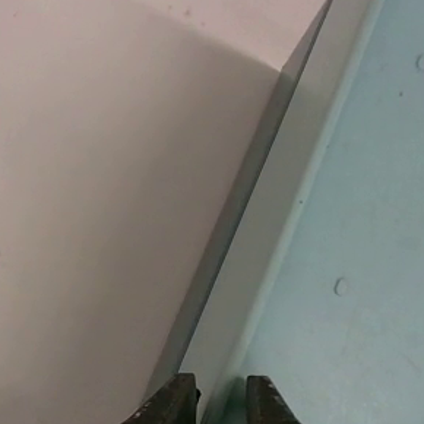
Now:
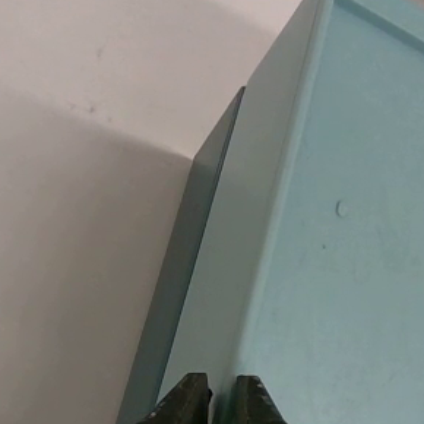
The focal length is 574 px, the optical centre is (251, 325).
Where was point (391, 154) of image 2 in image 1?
out of view
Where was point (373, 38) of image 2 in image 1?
out of view
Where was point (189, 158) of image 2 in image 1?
[276, 70]
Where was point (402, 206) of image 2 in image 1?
out of view
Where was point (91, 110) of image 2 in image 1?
[187, 14]
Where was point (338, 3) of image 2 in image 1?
out of view
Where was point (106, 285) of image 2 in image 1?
[183, 180]
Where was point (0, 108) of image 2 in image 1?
[103, 4]
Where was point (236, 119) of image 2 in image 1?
[326, 14]
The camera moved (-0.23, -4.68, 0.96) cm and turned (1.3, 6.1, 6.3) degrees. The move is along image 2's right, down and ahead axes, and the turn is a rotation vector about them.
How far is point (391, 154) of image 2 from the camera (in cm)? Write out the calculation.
Match in image 1: out of view, so can't triangulate
Depth ≈ 18.7 cm
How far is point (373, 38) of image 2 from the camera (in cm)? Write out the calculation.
Match in image 1: out of view, so can't triangulate
Depth ≈ 19.0 cm
